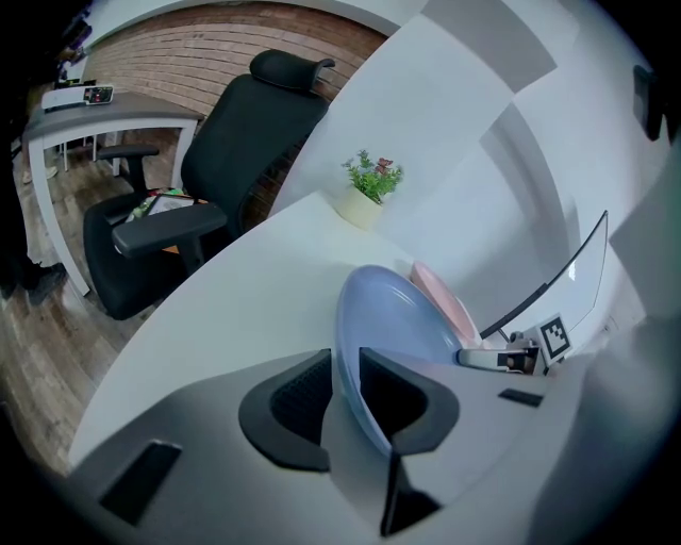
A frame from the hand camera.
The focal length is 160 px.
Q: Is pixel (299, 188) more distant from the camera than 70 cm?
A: No
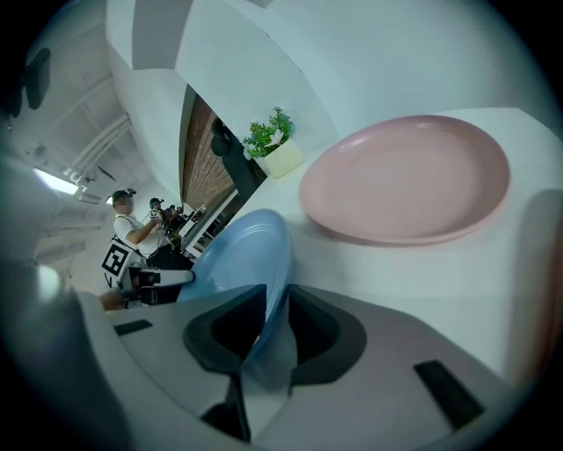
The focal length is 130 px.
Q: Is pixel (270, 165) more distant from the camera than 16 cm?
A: Yes
